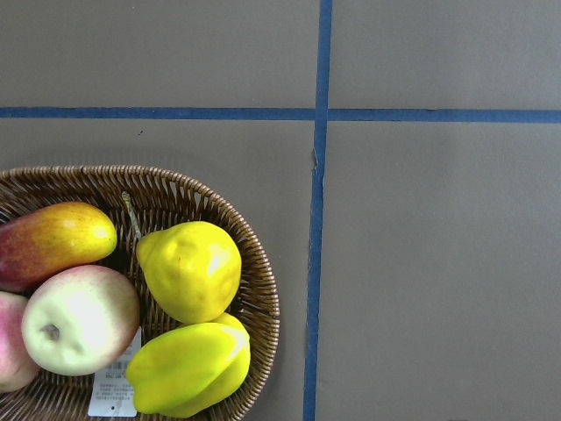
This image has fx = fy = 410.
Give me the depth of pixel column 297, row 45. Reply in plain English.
0.342 m, roughly.
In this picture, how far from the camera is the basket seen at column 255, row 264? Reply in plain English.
That's 0.313 m.
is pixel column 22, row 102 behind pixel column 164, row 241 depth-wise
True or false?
True.
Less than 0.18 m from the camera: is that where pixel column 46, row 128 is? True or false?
False.
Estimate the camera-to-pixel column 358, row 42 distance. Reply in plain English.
About 0.336 m from the camera.
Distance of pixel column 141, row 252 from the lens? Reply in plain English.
0.305 m.
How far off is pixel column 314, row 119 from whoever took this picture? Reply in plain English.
Around 0.342 m.
